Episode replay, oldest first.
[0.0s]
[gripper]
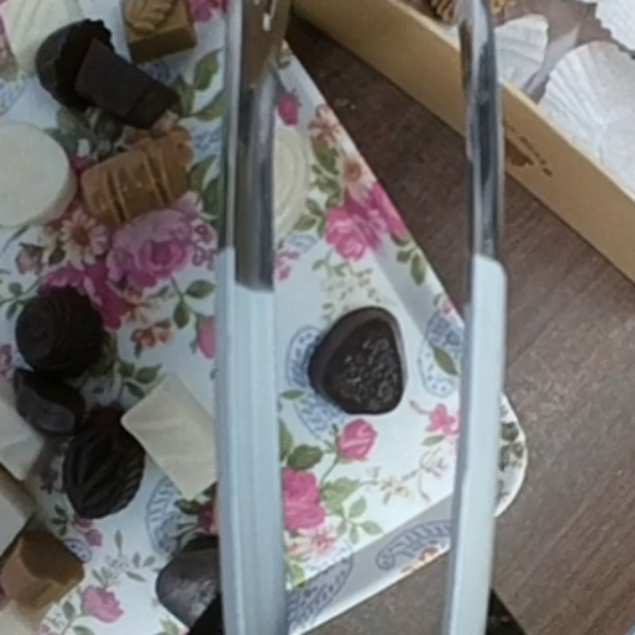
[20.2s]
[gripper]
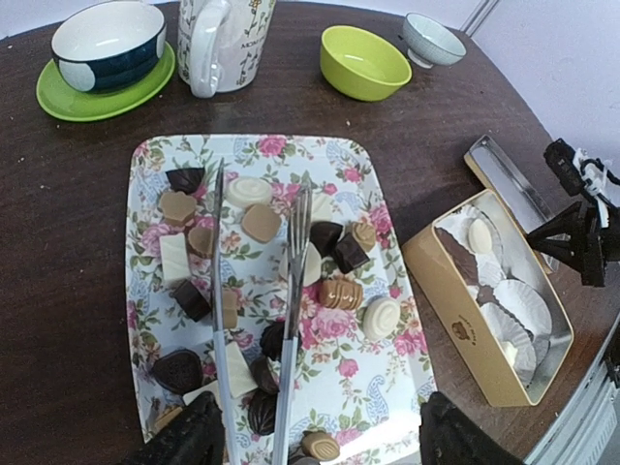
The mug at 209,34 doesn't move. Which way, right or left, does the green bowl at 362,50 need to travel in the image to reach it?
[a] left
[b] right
a
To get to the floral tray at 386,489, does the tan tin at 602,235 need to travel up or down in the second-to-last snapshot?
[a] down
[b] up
a
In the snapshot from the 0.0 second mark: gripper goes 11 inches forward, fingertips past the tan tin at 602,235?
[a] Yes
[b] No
a
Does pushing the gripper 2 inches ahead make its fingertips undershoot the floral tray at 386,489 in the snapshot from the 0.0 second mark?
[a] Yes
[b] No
a
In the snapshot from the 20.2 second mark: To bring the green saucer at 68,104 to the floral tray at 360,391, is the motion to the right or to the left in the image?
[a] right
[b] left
a
